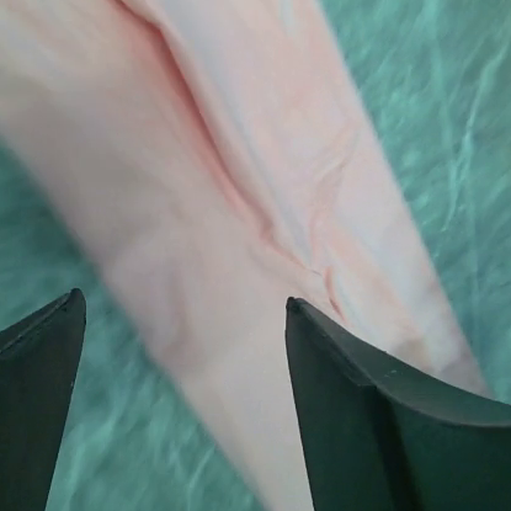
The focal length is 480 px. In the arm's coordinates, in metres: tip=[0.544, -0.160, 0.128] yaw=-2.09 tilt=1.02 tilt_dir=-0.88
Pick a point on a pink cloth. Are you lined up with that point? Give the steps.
Pink cloth: at (170, 89)
Going straight down, the gripper lands at: (87, 291)
Offset right in the image ≈ 0.041 m
Offset up in the image ≈ 0.109 m
Image right, in the arm's axes = (cos(yaw), sin(yaw)) = (cos(-2.09), sin(-2.09)) = (-0.496, -0.868)
Image up, in the arm's axes = (-sin(yaw), cos(yaw)) = (0.868, -0.496)
Move = offset right × image right + offset up × image up = 0.041 × (-0.496, -0.868) + 0.109 × (0.868, -0.496) = (0.074, -0.090) m
Target = tip + move = (0.544, -0.160) + (0.074, -0.090) = (0.618, -0.250) m
Distance to move = √(0.074² + (-0.090)²) = 0.117 m
Lined up (within 0.02 m)? 0.117 ≥ 0.02, so no
